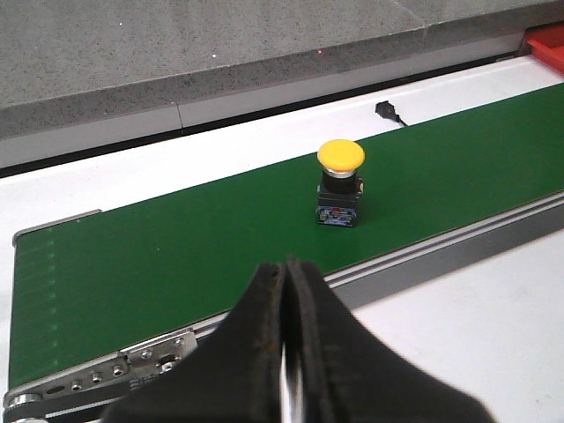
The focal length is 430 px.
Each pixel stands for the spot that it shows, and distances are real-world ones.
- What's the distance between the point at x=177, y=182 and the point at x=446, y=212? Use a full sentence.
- A string stretched from the point at x=177, y=182 to the point at x=446, y=212 would measure 31.9 cm.
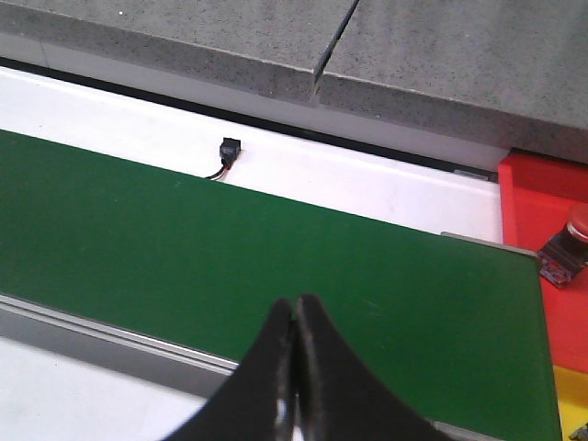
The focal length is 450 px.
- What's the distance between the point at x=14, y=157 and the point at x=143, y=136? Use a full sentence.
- A string stretched from the point at x=14, y=157 to the point at x=143, y=136 would measure 16.0 cm.
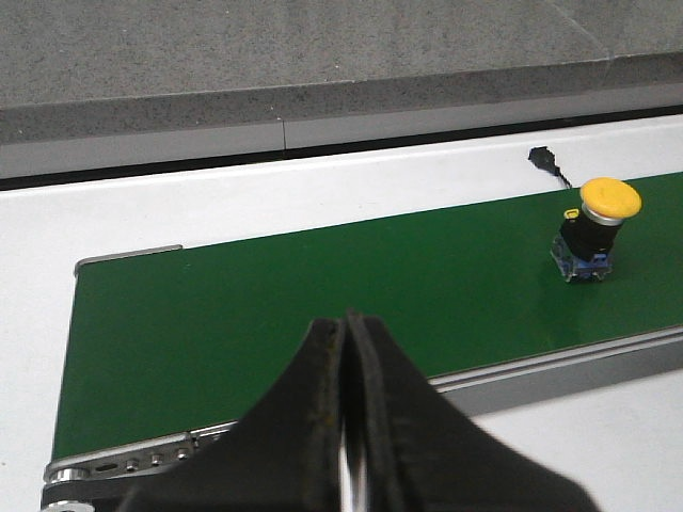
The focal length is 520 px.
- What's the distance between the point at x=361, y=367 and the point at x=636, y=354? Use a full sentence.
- A string stretched from the point at x=361, y=367 to the point at x=636, y=354 would measure 35.8 cm.
